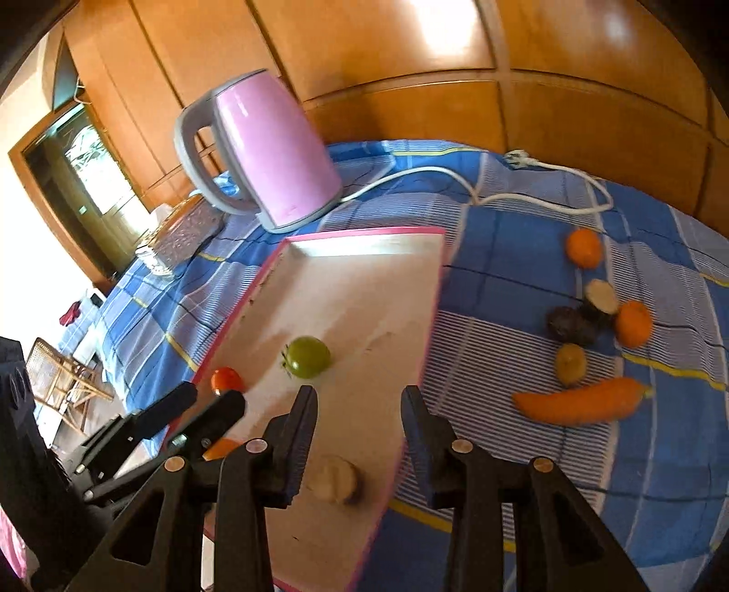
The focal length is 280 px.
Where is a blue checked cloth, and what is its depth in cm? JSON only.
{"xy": [482, 325], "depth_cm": 20.2}
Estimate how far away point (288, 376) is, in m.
0.221
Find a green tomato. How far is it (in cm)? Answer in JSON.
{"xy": [307, 356], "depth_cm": 19.8}
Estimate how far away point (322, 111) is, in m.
0.422
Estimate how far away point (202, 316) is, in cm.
32.5
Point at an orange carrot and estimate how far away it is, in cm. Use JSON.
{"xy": [558, 412], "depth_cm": 13.2}
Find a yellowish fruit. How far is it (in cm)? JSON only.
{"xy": [570, 362], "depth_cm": 14.4}
